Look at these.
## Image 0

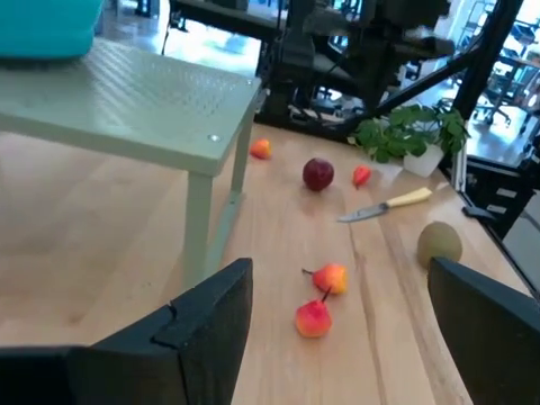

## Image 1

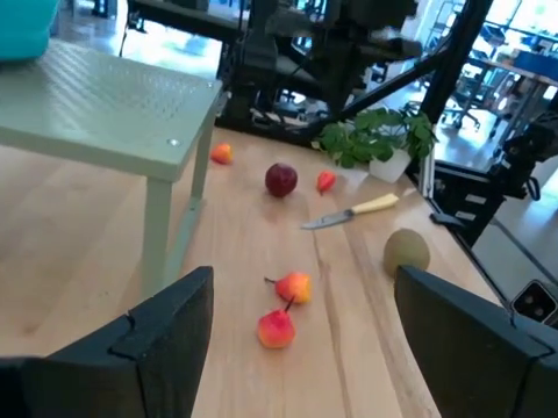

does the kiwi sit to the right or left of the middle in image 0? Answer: Right
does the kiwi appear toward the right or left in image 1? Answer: Right
